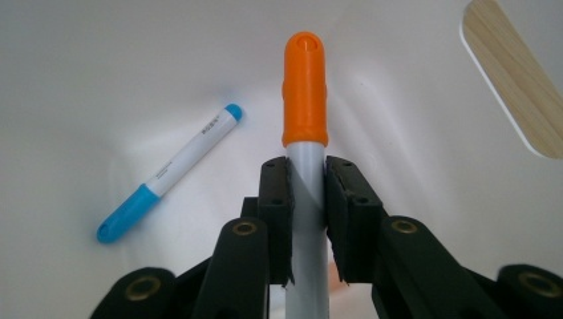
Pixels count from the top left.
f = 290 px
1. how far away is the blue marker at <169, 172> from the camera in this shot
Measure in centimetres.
About 20.9 centimetres.
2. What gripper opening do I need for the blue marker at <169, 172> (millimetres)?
It's about 15 millimetres across.
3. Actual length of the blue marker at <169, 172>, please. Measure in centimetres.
My estimate is 13.6 centimetres.
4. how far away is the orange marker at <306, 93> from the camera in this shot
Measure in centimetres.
Close to 10.7 centimetres.
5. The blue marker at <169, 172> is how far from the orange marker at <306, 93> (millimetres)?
Estimated: 140 millimetres.
